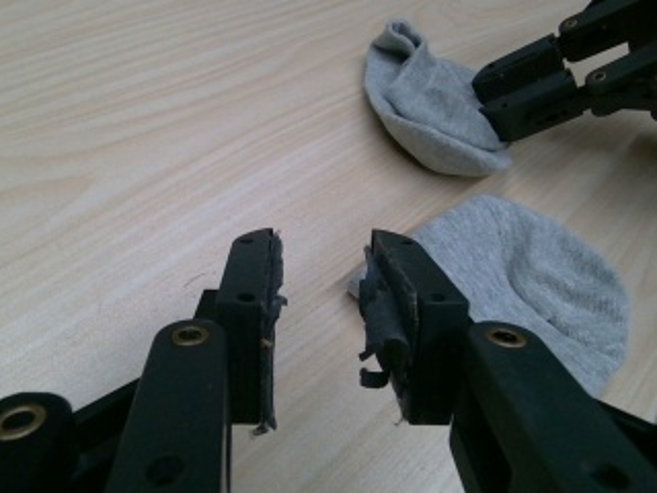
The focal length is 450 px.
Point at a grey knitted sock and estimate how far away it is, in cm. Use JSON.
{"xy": [536, 282], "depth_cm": 16.9}
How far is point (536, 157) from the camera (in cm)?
23.2
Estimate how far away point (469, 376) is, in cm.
7.1
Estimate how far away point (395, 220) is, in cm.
18.9
